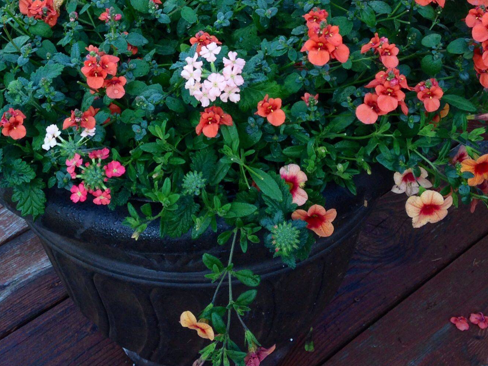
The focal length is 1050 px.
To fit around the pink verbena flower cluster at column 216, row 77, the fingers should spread 5.4 cm.
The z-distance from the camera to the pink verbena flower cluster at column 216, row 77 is 90.5 cm.
